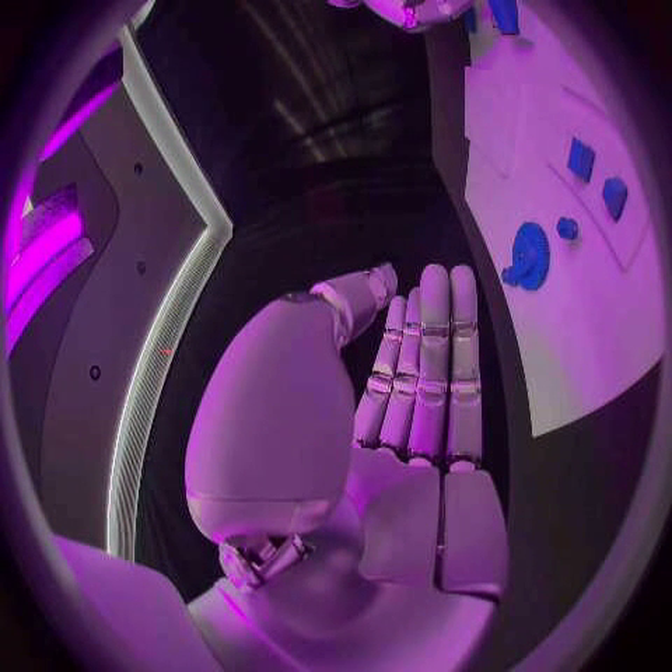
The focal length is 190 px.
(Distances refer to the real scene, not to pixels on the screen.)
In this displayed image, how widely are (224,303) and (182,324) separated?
1.294 feet

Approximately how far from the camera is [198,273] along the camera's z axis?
1193 millimetres

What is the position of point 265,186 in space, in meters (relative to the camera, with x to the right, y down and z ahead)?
(-0.635, -1.034, 1.378)

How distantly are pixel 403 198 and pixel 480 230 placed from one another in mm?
859

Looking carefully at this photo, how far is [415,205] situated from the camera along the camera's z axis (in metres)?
0.905

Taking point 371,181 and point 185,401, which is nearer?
point 185,401

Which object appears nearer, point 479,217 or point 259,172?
point 479,217

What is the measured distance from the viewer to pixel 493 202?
201 millimetres

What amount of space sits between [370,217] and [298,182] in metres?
0.789

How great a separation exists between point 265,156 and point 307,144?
1.181 ft

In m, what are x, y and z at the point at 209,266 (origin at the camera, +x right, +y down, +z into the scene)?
(-1.042, -0.448, 1.280)

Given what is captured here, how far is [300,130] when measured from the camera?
1.046 meters

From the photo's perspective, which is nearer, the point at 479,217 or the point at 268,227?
the point at 479,217

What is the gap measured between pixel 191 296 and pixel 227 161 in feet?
3.197

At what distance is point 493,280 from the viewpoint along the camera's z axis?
24.5cm

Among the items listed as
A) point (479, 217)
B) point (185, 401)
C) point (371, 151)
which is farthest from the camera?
point (371, 151)

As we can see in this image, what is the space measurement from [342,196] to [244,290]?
810 millimetres

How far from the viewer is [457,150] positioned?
0.975 ft

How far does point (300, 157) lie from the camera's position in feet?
3.925

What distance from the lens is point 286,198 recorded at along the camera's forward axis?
57.12 inches

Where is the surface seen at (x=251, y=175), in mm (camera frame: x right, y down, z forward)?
(-748, -1100, 1303)

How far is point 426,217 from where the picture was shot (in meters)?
0.839

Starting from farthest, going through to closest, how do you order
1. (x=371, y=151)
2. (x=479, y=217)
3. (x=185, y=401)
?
(x=371, y=151) > (x=185, y=401) > (x=479, y=217)
